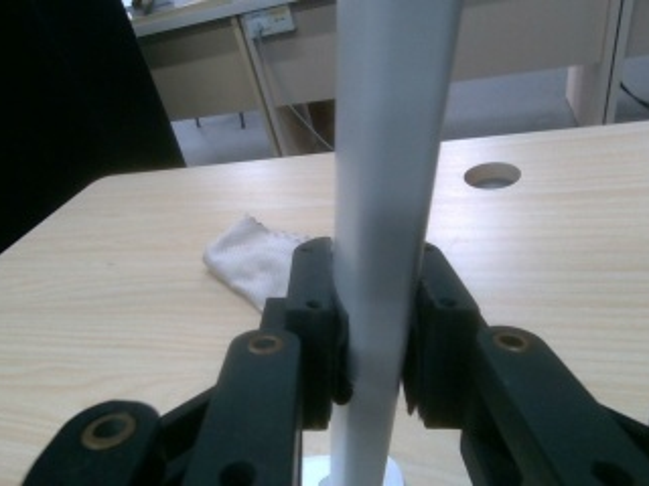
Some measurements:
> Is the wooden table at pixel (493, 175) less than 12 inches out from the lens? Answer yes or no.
No.
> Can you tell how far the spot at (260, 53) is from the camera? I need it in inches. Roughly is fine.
Roughly 64 inches.
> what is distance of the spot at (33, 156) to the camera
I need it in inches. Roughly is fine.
Roughly 40 inches.
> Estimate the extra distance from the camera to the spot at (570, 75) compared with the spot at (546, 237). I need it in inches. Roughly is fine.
Roughly 61 inches.
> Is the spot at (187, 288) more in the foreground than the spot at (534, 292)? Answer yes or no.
No.
